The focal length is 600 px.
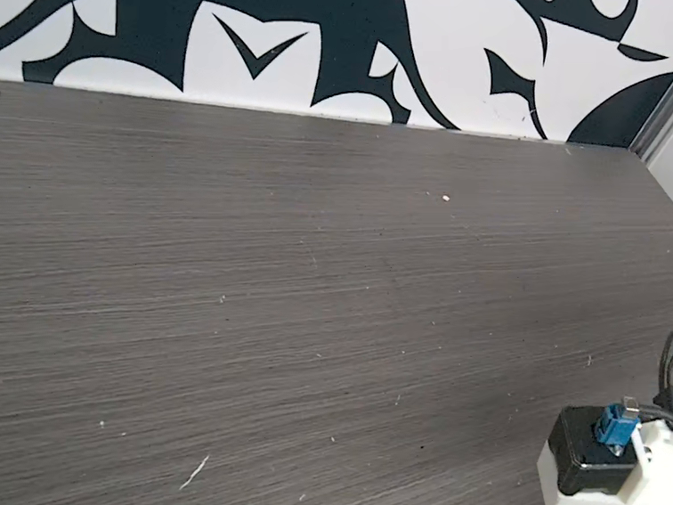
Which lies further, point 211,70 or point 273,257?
point 211,70

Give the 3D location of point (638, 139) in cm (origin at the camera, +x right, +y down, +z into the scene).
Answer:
(46.4, -16.4, 85.7)

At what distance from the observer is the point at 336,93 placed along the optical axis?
668 millimetres

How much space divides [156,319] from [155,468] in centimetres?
10.0

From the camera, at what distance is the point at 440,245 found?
557 millimetres

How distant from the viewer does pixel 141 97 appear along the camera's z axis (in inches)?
22.74

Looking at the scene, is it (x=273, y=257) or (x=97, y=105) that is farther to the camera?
(x=97, y=105)

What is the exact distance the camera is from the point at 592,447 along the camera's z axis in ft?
0.795

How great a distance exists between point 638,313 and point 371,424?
1.125ft

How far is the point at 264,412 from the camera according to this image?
39.3cm

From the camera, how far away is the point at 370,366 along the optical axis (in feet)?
1.447

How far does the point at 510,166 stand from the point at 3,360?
523 millimetres

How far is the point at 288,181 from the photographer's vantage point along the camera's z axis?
0.558m

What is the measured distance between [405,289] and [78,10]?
330 millimetres

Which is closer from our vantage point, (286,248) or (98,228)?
(98,228)

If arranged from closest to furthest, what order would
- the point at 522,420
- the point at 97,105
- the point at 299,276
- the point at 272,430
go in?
the point at 272,430 < the point at 522,420 < the point at 299,276 < the point at 97,105

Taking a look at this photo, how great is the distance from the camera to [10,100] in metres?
0.527

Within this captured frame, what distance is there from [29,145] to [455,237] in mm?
341

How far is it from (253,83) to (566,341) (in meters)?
0.383

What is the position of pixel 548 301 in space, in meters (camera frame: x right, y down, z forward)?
(0.207, 0.044, 0.547)

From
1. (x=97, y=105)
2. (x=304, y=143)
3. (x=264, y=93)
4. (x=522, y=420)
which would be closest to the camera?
(x=522, y=420)

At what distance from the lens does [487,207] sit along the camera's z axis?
0.624m

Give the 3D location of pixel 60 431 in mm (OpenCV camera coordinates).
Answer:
(-143, 93, 358)
